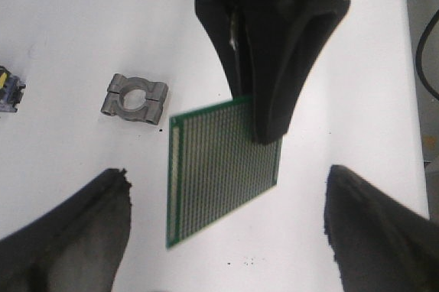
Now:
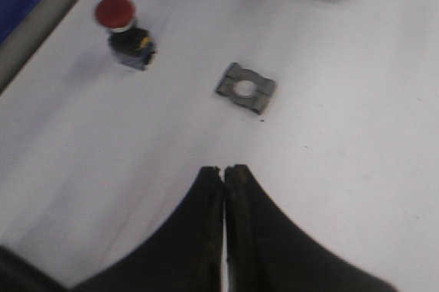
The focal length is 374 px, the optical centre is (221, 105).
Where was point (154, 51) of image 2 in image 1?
[24, 85]
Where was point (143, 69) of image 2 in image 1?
[15, 109]
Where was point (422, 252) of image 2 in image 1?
hidden
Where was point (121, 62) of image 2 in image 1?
out of view
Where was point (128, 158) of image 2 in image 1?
[15, 219]
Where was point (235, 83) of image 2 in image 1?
[122, 97]
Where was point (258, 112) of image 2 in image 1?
[154, 122]
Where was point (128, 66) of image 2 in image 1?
out of view
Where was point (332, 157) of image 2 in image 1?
hidden
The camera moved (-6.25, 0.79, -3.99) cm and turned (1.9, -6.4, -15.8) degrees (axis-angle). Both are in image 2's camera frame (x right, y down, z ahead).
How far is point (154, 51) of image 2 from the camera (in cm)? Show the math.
Match in image 1: (24, 85)
Lens distortion: small
Without the rotation = (24, 85) rotated by (-1.9, 6.4, 15.8) degrees = (85, 53)
Parallax in x = 85 - 154 = -69 px
Pixels from centre = 85 - 221 = -136 px
Depth = (focal length * move right - pixels from centre * move ahead) / parallax = (374 * (-6.25) - (-136) * (-3.99)) / (-69) = (-2337.5 - 542.64) / (-69) = -2880.14 / (-69) = 41.7 cm
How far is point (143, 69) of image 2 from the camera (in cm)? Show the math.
Match in image 1: (15, 109)
Lens distortion: small
Without the rotation = (15, 109) rotated by (-1.9, 6.4, 15.8) degrees = (71, 73)
Parallax in x = 71 - 143 = -72 px
Pixels from centre = 71 - 221 = -150 px
Depth = (focal length * move right - pixels from centre * move ahead) / parallax = (374 * (-6.25) - (-150) * (-3.99)) / (-72) = (-2337.5 - 598.5) / (-72) = -2936 / (-72) = 40.8 cm
